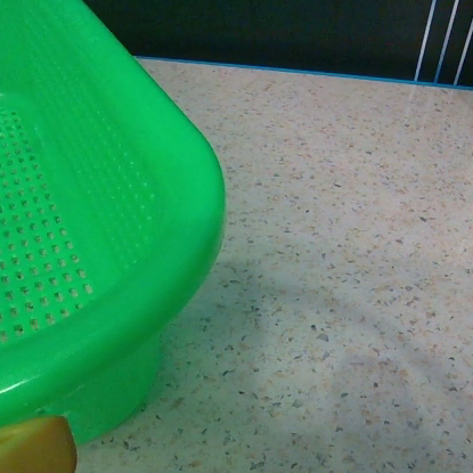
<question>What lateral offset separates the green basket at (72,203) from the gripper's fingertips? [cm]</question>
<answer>About 12.5 centimetres left, I think.</answer>
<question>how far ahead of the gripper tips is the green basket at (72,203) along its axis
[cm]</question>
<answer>Estimated 17.8 centimetres.</answer>
